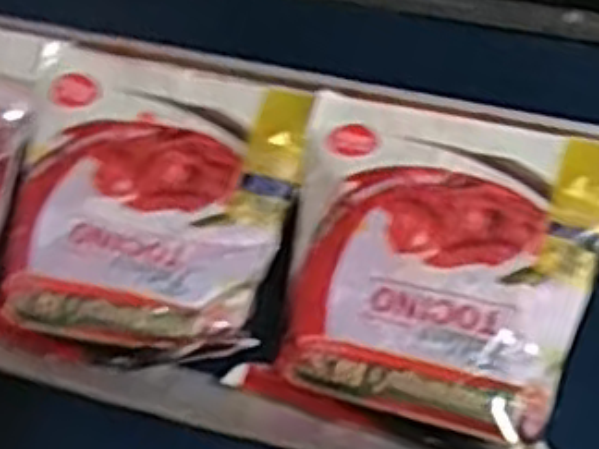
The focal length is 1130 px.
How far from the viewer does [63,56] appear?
567mm

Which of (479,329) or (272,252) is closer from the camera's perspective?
(479,329)

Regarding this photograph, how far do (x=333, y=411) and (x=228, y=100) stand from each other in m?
0.159

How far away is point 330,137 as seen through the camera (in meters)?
0.528

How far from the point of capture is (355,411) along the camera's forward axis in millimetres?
491

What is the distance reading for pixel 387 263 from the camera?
483 mm

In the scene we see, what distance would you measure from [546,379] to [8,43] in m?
0.324

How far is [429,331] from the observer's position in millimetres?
469

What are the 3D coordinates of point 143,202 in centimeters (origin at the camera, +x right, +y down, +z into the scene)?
(-7.3, -1.0, 52.7)

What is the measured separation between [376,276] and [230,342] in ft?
0.240

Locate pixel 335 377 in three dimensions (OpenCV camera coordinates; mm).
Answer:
(15, 64, 471)

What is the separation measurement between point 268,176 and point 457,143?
0.090 m

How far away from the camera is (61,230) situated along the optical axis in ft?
1.688

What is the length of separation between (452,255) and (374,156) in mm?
65

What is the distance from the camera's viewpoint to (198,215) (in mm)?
522

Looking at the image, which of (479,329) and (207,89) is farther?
(207,89)

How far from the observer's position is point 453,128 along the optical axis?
52.4 centimetres

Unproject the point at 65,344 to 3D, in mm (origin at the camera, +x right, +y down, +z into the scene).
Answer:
(-106, 54, 510)

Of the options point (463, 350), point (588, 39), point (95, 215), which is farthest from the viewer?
point (588, 39)

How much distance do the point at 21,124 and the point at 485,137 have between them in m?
0.230

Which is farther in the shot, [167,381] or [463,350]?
[167,381]

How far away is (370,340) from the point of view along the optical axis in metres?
0.472

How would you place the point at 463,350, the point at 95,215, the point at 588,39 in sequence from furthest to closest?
the point at 588,39, the point at 95,215, the point at 463,350
